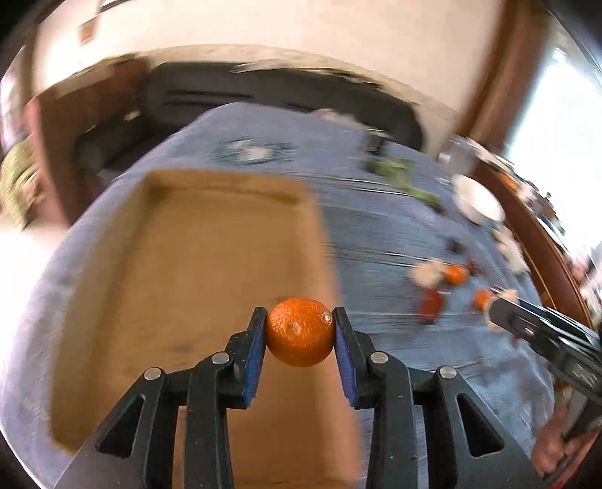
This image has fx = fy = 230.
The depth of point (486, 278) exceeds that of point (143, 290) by 0.14 m.
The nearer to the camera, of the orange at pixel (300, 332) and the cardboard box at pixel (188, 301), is the orange.
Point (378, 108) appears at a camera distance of 1.12 m.
